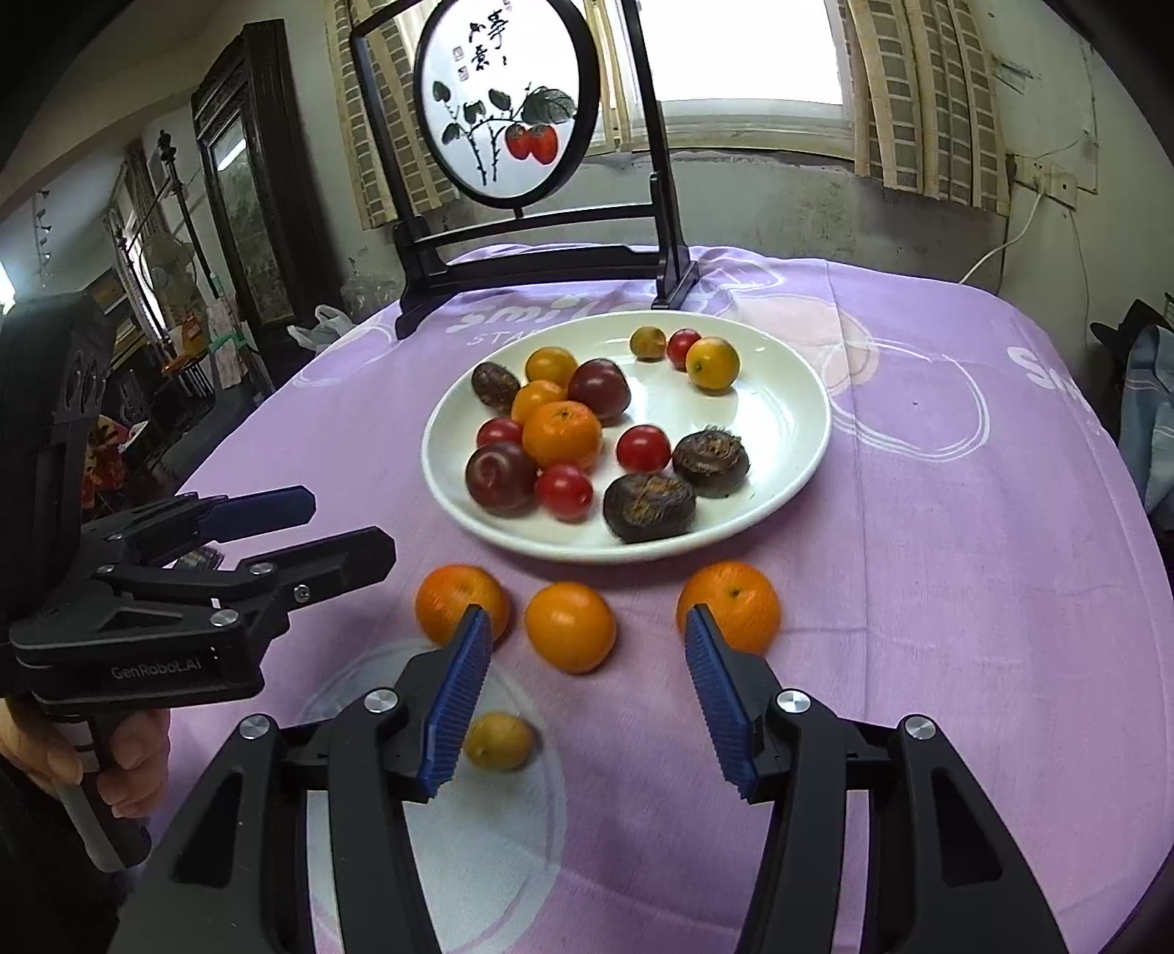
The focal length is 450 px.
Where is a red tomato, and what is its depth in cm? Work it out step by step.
Position in the image: (642, 448)
Edge pixels: (615, 449), (671, 449)
Size in pixels = 671 − 615 = 56 px
Real size ≈ 3.0 cm
Distance from the camera = focal length × real size / size in pixels = 450 × 3.0 / 56 = 24.1 cm
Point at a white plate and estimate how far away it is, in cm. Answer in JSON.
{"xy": [776, 405], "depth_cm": 27.8}
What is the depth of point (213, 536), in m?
0.146
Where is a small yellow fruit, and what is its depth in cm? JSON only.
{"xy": [499, 743], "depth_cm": 15.1}
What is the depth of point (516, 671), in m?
0.193
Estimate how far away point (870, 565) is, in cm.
19.2
